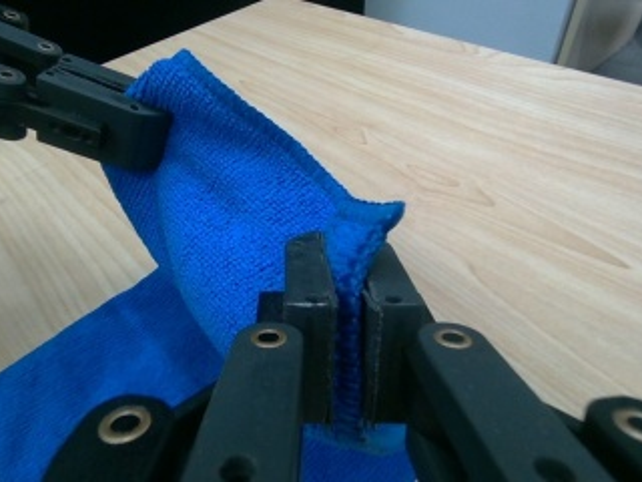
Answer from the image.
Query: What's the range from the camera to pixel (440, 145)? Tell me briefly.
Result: 30.7 cm, roughly.
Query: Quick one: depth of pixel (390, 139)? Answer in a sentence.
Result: Its depth is about 31.6 cm.
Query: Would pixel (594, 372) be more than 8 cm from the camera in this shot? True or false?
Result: True
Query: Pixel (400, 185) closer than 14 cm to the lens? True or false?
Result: False
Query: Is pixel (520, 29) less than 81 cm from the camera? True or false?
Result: False
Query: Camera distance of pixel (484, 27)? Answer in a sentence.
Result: I'd say 143.6 cm.
